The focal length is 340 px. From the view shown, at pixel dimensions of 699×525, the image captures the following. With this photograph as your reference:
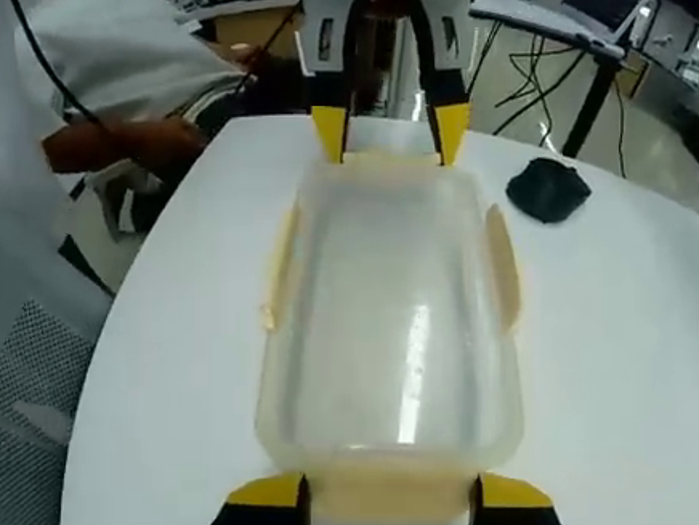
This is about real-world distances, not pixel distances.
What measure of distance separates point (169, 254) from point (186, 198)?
0.067 m

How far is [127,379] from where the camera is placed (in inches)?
7.32

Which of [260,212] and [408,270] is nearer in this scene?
[408,270]

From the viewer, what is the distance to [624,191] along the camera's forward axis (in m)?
0.310

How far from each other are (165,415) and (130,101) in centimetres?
62.8

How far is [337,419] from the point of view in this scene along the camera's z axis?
0.159 m

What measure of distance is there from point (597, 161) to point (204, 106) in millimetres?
1936

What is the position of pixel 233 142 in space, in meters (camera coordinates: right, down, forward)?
(-0.129, -0.134, 0.341)

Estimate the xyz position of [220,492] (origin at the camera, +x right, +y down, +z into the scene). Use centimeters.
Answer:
(-7.6, 12.3, 14.7)

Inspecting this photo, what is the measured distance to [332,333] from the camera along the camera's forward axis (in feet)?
0.610

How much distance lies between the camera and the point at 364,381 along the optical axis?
17.1 cm

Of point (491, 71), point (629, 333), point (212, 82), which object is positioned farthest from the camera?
point (491, 71)

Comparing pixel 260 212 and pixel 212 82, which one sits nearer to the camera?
pixel 260 212

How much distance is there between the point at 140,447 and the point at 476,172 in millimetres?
355

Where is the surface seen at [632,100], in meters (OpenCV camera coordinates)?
(2.899, -1.914, 2.356)

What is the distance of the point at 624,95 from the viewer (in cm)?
237.2

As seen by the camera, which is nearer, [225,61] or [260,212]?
[260,212]

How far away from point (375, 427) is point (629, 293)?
249 mm

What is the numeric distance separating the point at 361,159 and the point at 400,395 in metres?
0.140

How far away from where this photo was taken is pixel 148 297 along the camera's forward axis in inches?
8.85

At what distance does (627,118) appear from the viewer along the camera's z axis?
80.54 inches

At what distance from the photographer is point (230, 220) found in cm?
26.7

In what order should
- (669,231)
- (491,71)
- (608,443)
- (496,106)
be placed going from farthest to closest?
1. (491,71)
2. (496,106)
3. (669,231)
4. (608,443)
